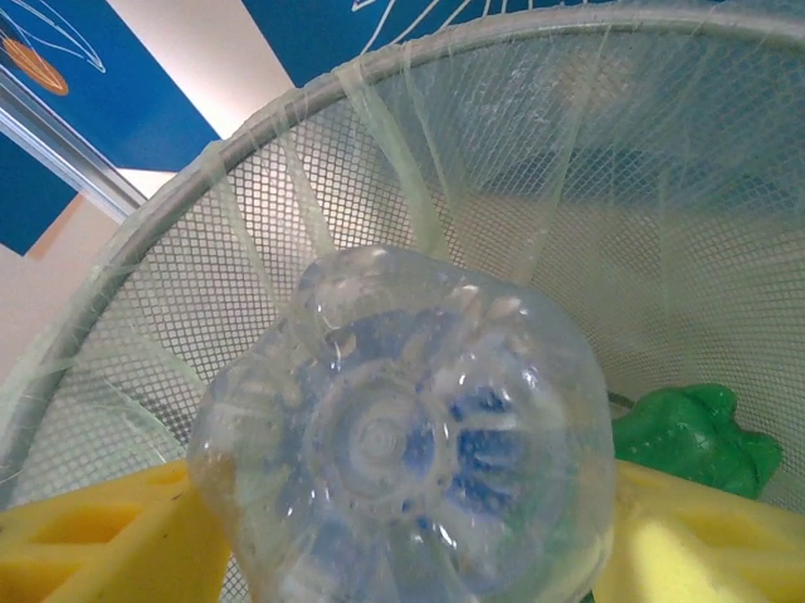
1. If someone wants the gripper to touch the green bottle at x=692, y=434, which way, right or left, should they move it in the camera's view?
right
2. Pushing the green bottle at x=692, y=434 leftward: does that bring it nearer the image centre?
yes
